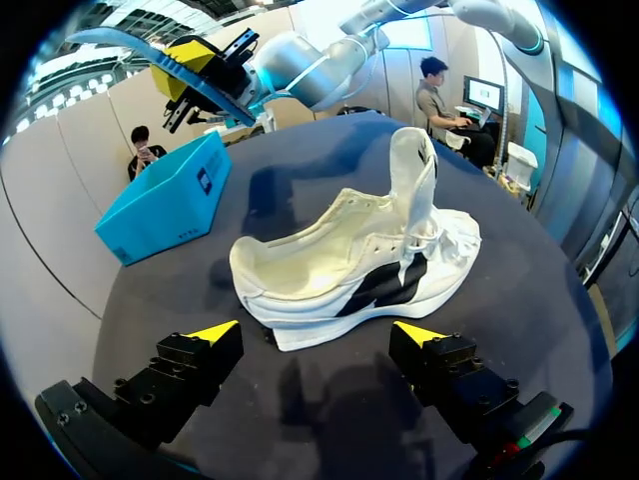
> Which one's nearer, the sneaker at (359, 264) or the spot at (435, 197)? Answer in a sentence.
Looking at the sneaker at (359, 264) and the spot at (435, 197), what sits nearer the lens is the sneaker at (359, 264).
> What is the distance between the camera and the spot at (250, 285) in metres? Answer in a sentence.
The image puts the spot at (250, 285) at a depth of 0.152m.
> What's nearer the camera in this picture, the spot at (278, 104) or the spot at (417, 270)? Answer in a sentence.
Weighing the spot at (278, 104) against the spot at (417, 270) for camera distance, the nearer is the spot at (417, 270).
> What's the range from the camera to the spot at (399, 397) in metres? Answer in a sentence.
The camera's distance to the spot at (399, 397) comes out to 0.152m.
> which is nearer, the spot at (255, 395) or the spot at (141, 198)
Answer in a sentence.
Out of the spot at (255, 395) and the spot at (141, 198), closest to the camera is the spot at (255, 395).
